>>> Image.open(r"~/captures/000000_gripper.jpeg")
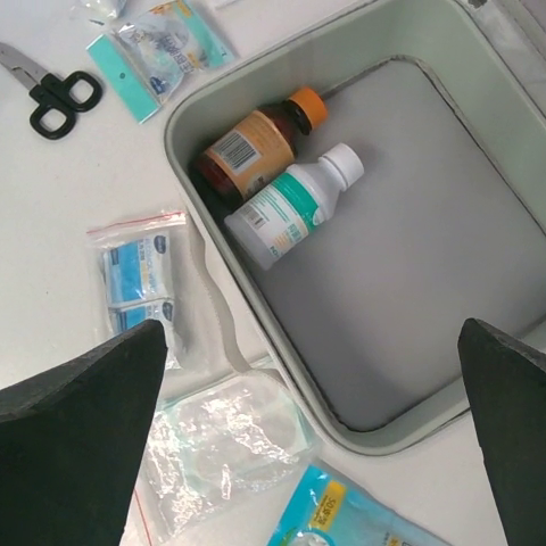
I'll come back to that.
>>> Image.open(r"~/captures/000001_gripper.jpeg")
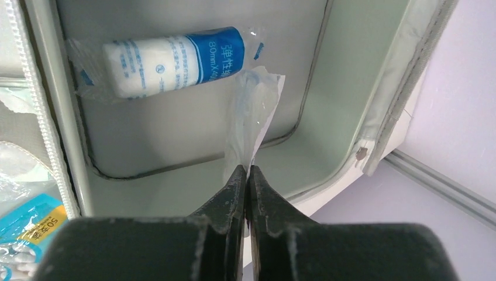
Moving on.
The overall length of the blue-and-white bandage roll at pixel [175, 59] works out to 3.3 inches.
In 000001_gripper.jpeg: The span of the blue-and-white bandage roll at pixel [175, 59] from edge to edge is 1.2 inches.
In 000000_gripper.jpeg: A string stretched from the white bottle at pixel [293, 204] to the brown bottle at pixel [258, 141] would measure 2.0 inches.
